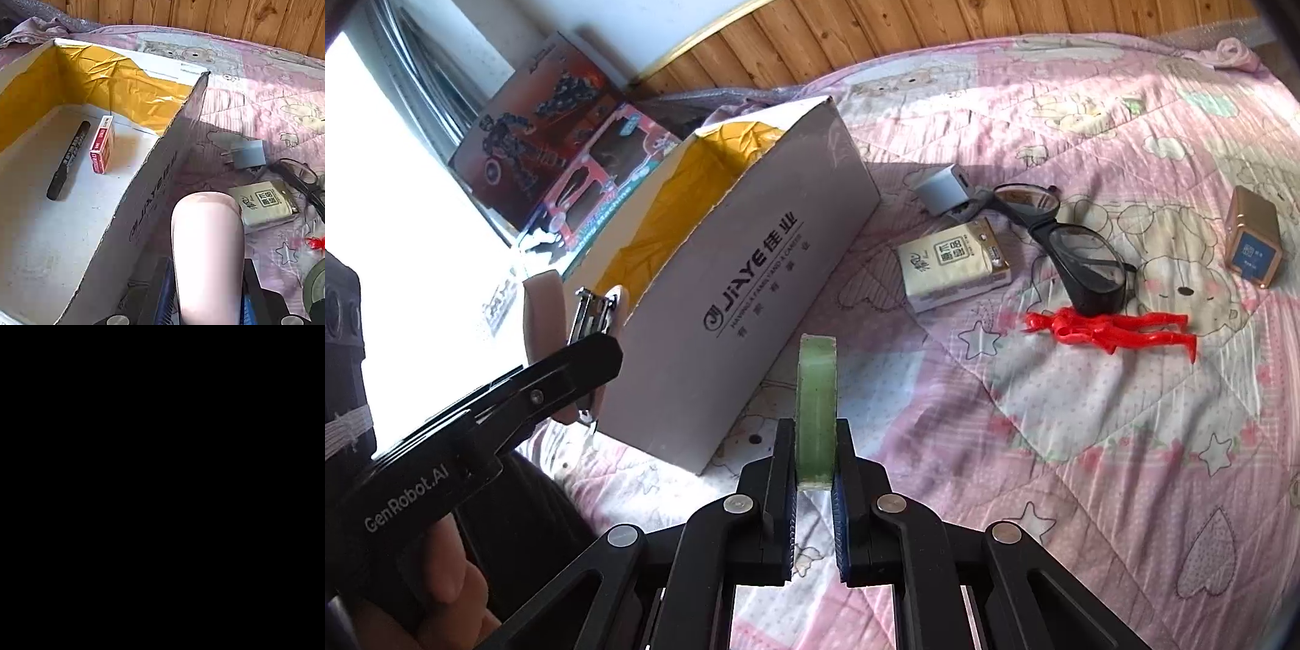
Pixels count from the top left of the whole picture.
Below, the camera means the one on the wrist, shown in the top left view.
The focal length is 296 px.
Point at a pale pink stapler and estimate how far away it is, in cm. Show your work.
Pixel: (206, 263)
Opposite edges: (173, 272), (243, 272)
Apparent size = 243 − 173 = 70 px
True size ≈ 2.3 cm
Distance = focal length × true size / apparent size = 296 × 2.3 / 70 = 9.7 cm
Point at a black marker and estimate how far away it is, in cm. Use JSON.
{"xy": [67, 160], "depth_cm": 33.6}
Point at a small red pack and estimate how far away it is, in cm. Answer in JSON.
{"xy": [102, 145], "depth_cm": 33.2}
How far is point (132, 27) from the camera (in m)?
0.638
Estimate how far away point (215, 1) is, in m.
0.603
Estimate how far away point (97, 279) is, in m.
0.163
